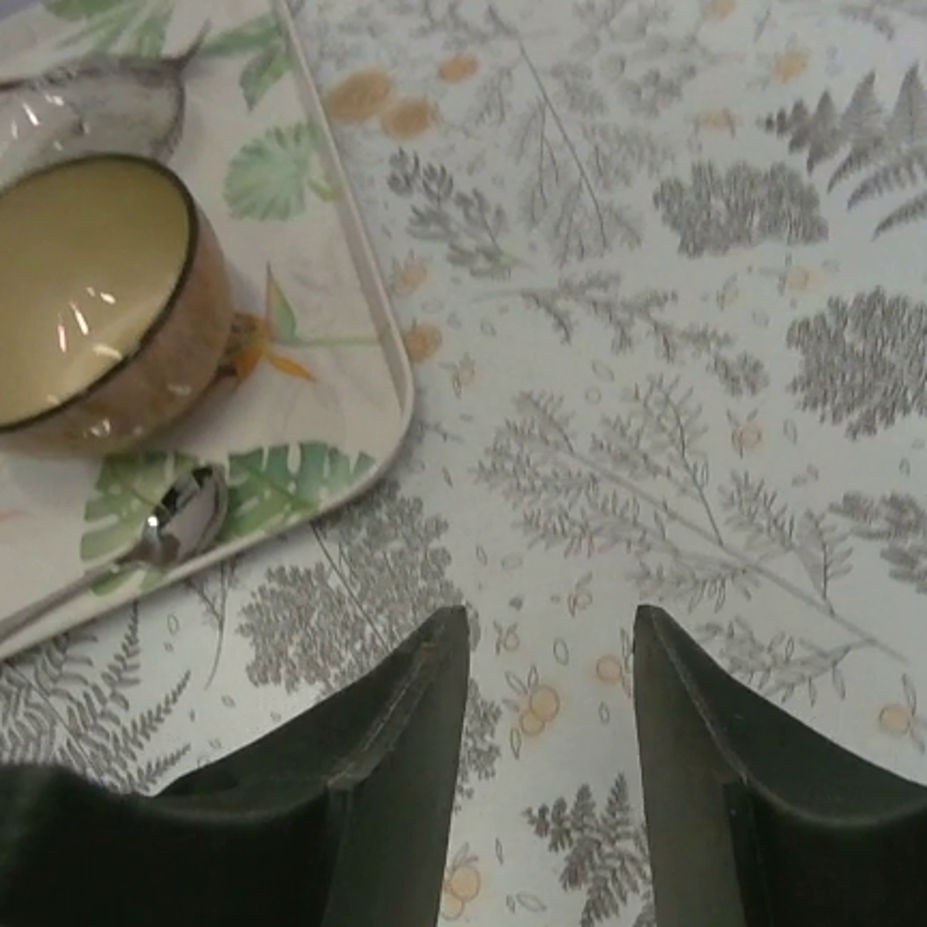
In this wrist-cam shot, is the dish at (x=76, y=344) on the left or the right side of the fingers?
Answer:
My answer: left.
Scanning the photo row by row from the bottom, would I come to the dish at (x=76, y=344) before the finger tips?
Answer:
No.
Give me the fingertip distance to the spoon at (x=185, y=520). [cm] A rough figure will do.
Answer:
23 cm, roughly.
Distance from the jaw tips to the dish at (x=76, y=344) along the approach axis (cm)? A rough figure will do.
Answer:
About 21 cm along the axis.
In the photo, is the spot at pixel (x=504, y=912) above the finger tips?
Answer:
No.
